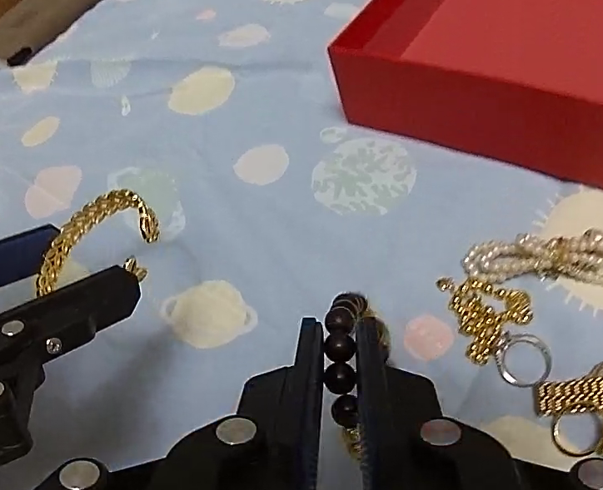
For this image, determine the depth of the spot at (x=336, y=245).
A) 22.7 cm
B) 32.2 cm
A)
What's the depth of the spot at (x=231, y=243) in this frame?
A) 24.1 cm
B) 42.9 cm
A)
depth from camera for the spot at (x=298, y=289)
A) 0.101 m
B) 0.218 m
B)
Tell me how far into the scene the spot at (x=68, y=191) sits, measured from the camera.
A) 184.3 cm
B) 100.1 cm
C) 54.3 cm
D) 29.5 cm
D)
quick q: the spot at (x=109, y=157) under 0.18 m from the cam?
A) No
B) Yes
A)
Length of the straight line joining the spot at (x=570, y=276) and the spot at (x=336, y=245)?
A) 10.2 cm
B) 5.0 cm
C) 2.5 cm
A)
